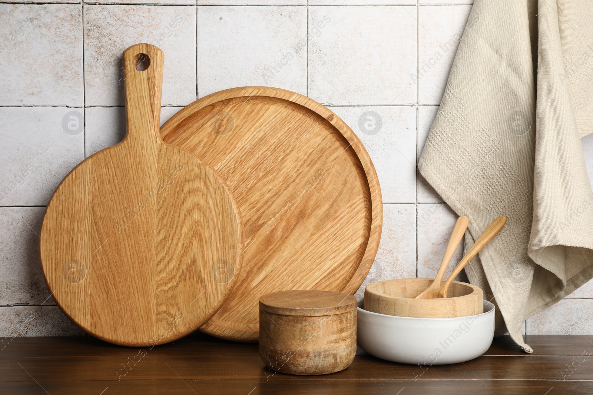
nearer item, the small wooden bowl at (422, 308) vs the round wooden serving tray at (285, 195)	small wooden bowl
the white ceramic bowl at (425, 337) camera depth (cm)	70.6
farther from viewpoint the lid of wooden box at (308, 303) vs the spot at pixel (357, 27)	spot at pixel (357, 27)
the wooden lidded box at (308, 331) depth value (cm)	67.0
real distance the white ceramic bowl at (425, 337) to the round wooden serving tray at (285, 195) (cm)	25.2
the spot at pixel (204, 227) distance from lens (cm)	76.6
the spot at pixel (2, 302) distance from viewpoint (cm)	83.8
measured depth of the spot at pixel (168, 261) (cm)	76.8
